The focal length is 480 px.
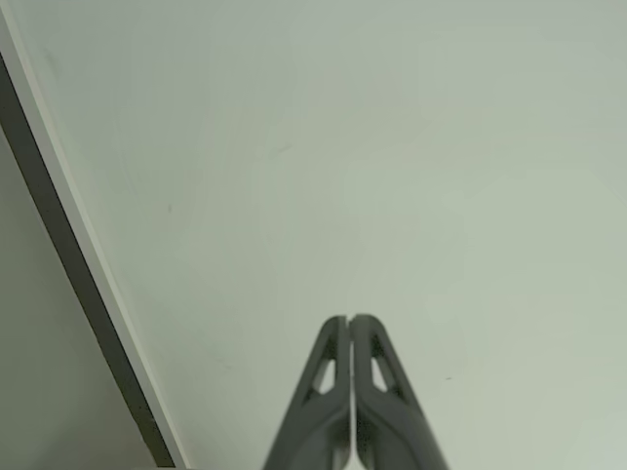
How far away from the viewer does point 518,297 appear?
69.8 centimetres

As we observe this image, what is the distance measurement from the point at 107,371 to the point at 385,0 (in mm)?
731

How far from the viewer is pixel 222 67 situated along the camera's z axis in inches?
23.94

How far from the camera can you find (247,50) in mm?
596

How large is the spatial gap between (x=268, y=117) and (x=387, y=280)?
28.6cm

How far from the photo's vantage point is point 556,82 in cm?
56.7

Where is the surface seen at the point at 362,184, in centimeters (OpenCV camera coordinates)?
(6.7, -6.7, 65.0)

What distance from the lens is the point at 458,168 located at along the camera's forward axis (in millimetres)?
625

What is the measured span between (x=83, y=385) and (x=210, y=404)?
0.219m

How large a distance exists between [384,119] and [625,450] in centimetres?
76.0

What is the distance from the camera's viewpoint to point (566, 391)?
2.510 ft

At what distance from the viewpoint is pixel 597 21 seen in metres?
0.534

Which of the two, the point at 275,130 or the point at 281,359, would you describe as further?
the point at 281,359

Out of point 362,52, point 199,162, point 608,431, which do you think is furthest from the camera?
point 608,431

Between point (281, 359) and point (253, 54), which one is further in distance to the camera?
point (281, 359)

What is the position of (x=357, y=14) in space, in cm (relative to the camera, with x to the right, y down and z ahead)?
(5.1, -24.8, 56.5)

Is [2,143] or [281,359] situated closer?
[2,143]

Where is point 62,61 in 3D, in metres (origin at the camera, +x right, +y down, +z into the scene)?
(-0.309, -0.213, 0.627)

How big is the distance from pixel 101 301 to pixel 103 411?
209mm

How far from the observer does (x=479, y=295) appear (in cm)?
70.4

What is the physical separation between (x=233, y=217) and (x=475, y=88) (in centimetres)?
36.1

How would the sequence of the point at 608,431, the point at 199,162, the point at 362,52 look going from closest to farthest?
the point at 362,52, the point at 199,162, the point at 608,431

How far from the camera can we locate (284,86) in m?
0.608
